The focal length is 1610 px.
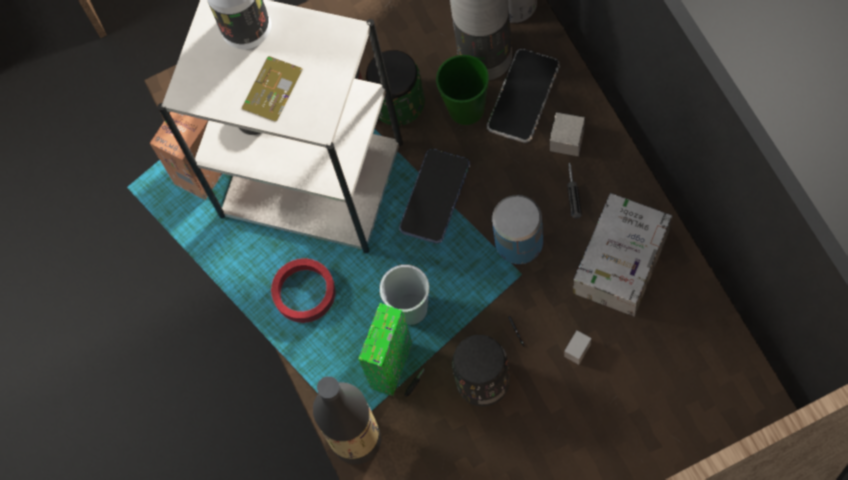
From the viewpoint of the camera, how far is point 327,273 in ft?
8.161

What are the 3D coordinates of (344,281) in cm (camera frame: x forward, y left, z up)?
(250.6, 12.4, -6.5)

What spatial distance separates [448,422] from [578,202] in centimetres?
40.1

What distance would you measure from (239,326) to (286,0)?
2.384 ft

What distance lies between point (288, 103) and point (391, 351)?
402mm

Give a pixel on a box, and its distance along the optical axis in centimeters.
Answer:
(622, 254), 241.4 centimeters

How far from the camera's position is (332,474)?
10.015 feet

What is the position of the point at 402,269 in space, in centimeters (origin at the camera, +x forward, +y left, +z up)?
(240.7, 3.2, -4.4)

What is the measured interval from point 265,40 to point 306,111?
0.124 meters

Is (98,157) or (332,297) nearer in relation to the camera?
(332,297)

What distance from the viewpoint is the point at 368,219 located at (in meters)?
2.526

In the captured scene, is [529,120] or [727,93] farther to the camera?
[529,120]

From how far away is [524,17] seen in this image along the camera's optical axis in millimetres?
2625

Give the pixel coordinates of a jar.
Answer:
(400,86)

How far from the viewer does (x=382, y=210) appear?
254.2cm

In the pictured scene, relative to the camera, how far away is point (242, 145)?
7.774 ft

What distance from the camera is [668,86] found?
2.323 meters

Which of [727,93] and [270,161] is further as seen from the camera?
[270,161]

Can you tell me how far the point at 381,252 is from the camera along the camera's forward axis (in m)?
2.518
